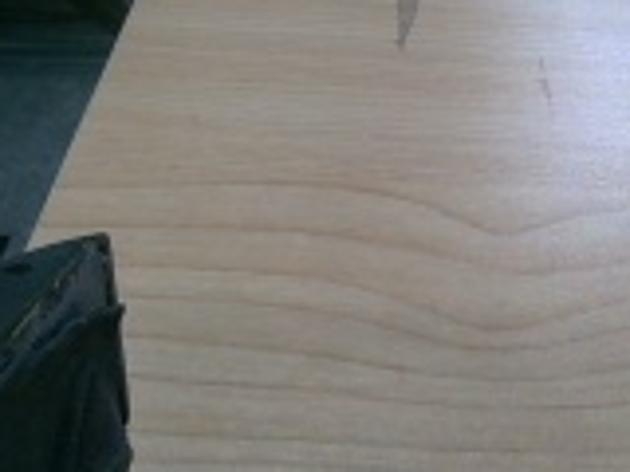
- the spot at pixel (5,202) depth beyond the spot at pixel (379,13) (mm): 947
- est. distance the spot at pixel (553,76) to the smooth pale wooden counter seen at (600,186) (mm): 40
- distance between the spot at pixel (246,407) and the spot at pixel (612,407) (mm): 60
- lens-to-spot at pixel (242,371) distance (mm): 144
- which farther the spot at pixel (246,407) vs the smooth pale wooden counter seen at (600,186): smooth pale wooden counter seen at (600,186)
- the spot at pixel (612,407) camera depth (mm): 135
